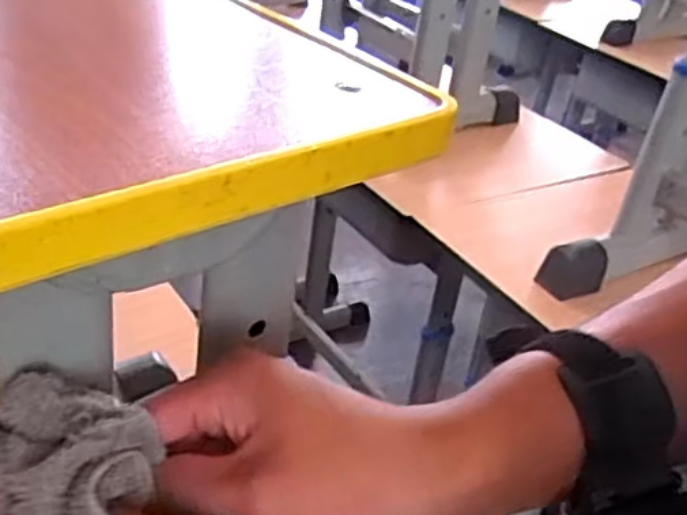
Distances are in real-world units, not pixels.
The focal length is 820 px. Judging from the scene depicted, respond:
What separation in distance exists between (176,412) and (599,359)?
0.161 m

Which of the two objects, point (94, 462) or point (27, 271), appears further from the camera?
point (94, 462)

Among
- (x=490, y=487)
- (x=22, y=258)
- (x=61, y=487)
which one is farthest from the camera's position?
(x=490, y=487)

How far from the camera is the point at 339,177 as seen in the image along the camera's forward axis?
301mm

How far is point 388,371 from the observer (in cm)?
182.7

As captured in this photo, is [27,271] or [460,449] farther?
[460,449]

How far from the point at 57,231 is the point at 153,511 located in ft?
0.402

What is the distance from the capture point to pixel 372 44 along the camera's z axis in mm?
1340

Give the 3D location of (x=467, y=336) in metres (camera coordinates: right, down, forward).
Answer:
(0.186, 0.119, 1.277)

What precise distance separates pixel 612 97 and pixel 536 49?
0.673 feet

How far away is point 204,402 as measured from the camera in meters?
0.304

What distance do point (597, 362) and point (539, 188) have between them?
35.47 inches

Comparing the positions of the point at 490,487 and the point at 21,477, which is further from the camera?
the point at 490,487

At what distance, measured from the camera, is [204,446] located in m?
0.316

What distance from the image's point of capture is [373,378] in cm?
177.9

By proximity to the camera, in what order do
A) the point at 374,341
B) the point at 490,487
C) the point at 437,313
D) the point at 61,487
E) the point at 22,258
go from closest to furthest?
1. the point at 22,258
2. the point at 61,487
3. the point at 490,487
4. the point at 437,313
5. the point at 374,341

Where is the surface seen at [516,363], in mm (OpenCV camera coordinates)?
(66, 41, 328)

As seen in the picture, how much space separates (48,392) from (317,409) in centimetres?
9.7

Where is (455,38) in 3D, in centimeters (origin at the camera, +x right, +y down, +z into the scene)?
(17.3, -34.2, 128.2)

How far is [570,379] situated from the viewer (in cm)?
31.7

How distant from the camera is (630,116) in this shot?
1.942m

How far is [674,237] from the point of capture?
1.043m

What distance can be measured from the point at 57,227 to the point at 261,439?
0.110 metres
